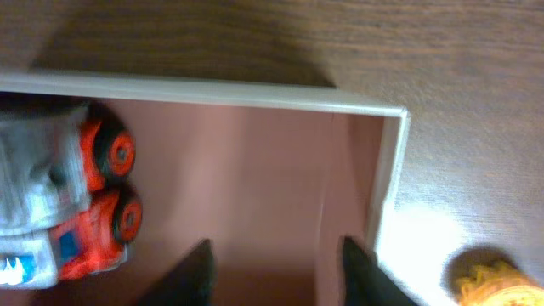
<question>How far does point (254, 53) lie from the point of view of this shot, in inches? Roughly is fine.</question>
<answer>6 inches</answer>
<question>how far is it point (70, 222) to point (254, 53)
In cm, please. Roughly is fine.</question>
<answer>13 centimetres</answer>
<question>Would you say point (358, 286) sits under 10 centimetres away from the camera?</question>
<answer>yes</answer>
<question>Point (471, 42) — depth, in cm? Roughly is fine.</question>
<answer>16 centimetres</answer>
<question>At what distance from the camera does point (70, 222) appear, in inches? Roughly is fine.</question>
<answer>5 inches</answer>
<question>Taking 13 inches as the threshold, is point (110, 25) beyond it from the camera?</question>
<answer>no</answer>
